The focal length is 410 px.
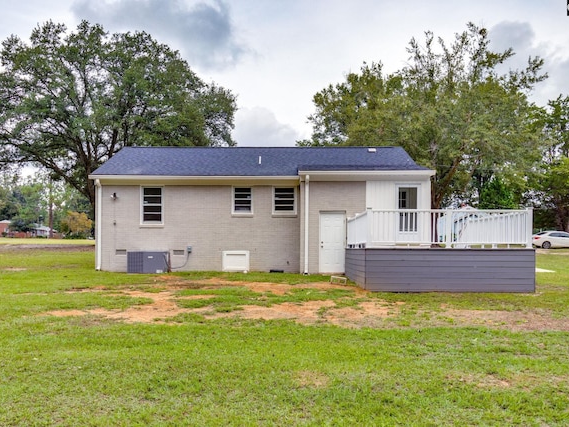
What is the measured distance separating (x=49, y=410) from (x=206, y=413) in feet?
3.71

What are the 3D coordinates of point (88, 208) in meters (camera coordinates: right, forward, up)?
(-30.36, 63.58, 0.77)

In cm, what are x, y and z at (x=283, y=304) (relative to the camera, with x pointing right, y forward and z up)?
(-2, 738, -162)

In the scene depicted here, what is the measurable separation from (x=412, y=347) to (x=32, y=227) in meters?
73.4

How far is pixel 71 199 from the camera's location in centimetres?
6619

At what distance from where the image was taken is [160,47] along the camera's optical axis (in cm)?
2740

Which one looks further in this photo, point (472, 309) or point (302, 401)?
point (472, 309)

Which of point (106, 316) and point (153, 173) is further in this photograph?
point (153, 173)

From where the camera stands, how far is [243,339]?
4879 millimetres

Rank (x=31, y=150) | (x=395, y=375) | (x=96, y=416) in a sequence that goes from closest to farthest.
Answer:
(x=96, y=416) → (x=395, y=375) → (x=31, y=150)

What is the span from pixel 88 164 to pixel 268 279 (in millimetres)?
18659

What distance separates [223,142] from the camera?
2977 centimetres

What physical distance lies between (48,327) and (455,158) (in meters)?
20.8

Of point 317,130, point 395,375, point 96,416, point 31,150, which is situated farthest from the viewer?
point 317,130

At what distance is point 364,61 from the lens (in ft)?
110

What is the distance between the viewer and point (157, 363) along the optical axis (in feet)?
12.8

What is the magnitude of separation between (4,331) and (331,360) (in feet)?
13.3

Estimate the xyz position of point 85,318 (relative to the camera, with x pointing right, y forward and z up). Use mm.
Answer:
(-2893, 5967, -1526)

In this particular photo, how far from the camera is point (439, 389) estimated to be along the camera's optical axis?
3379 mm

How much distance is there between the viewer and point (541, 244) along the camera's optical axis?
1073 inches

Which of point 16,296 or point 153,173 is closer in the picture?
point 16,296

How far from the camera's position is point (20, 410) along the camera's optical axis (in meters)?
2.92

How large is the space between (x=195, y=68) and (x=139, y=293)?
25.4 metres
